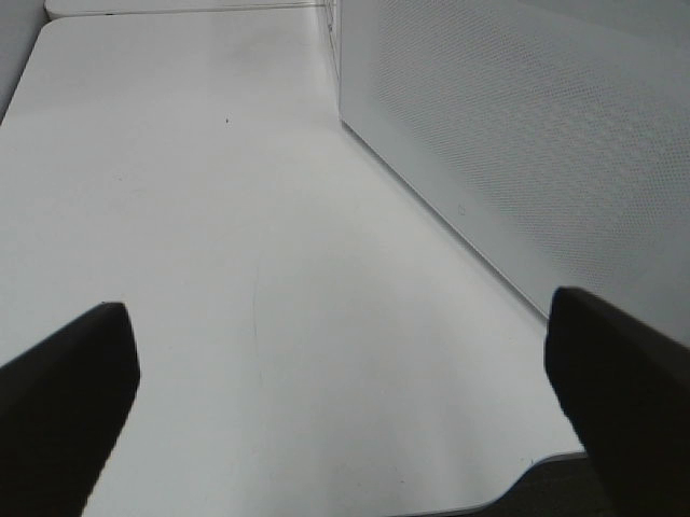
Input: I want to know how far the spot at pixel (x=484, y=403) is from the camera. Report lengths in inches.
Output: The estimated depth of the spot at pixel (x=484, y=403) from the camera is 14.6 in.
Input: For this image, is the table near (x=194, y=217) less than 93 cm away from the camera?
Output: Yes.
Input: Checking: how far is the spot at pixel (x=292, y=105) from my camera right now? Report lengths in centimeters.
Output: Looking through the camera, the spot at pixel (x=292, y=105) is about 56.8 cm away.
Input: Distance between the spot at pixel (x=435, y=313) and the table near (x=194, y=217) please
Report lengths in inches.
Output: The table near (x=194, y=217) lies at a distance from the spot at pixel (x=435, y=313) of about 8.8 in.
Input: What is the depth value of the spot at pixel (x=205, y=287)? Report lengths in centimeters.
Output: The camera is separated from the spot at pixel (x=205, y=287) by 42.6 cm.
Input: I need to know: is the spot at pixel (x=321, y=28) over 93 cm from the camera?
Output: No.
